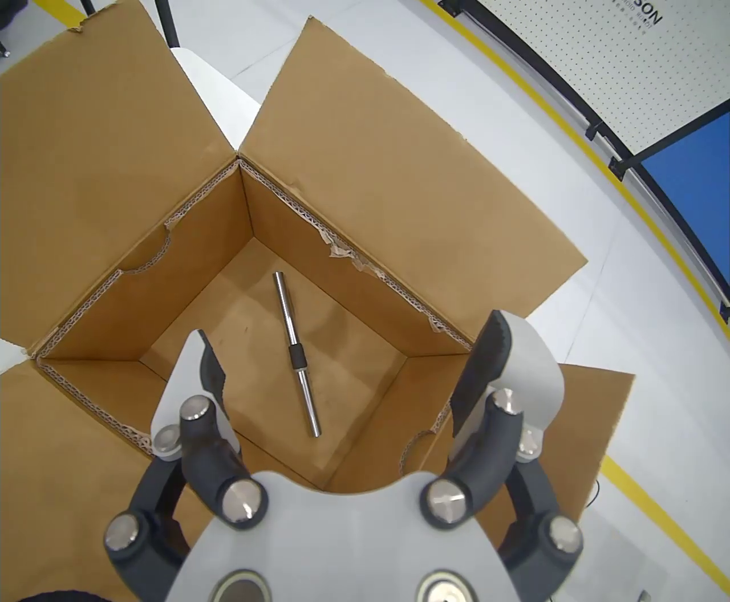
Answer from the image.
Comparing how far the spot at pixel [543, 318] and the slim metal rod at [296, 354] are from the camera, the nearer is the slim metal rod at [296, 354].
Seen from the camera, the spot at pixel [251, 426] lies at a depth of 13.6 inches.
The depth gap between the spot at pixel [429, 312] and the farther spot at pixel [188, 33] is 30.7 inches.
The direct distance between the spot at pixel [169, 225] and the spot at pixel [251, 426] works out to 9.9 inches.
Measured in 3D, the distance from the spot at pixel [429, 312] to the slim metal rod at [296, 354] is 7.1 inches.
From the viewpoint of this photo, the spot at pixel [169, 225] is 8.7 inches away.
